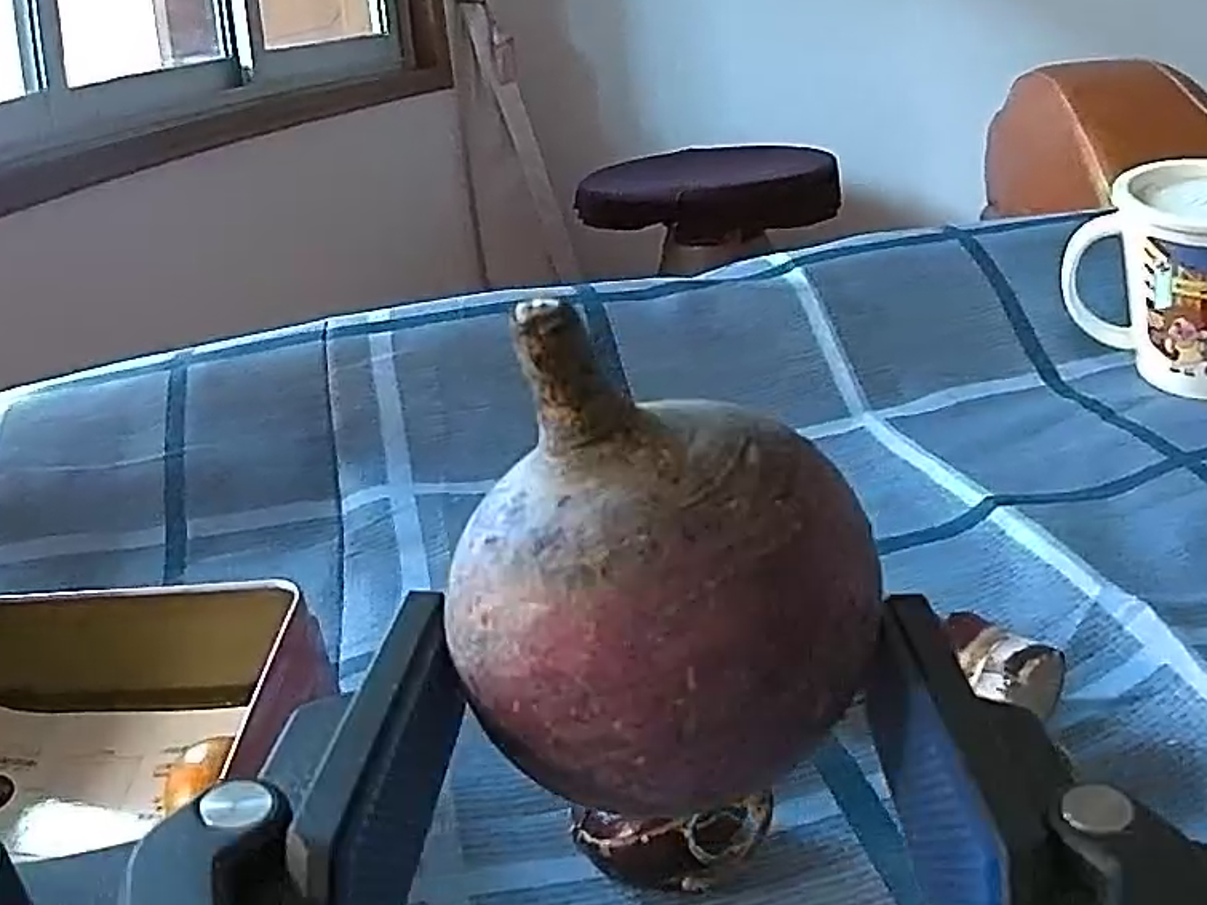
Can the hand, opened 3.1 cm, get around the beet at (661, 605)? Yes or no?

No

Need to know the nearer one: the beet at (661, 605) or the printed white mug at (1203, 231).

The beet

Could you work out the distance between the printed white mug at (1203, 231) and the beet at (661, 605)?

About 38.7 cm

